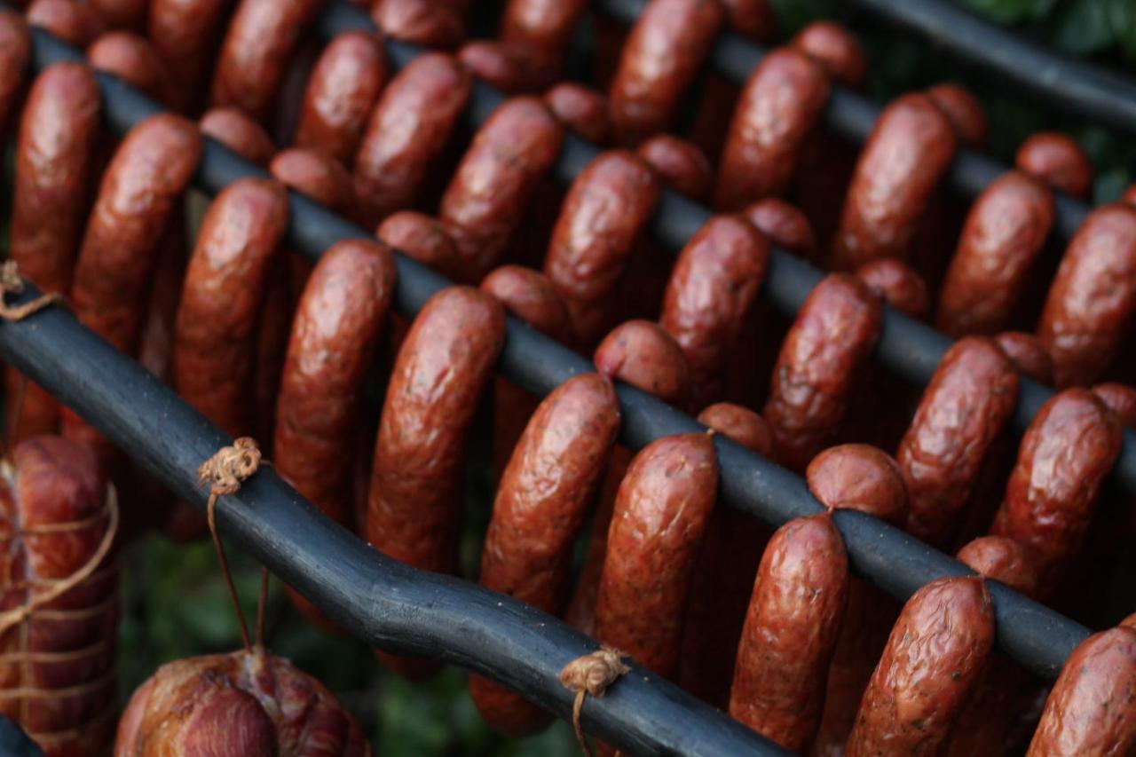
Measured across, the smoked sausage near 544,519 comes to 0.031 m.
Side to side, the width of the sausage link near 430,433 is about 0.031 m.
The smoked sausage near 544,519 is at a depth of 0.723 m.
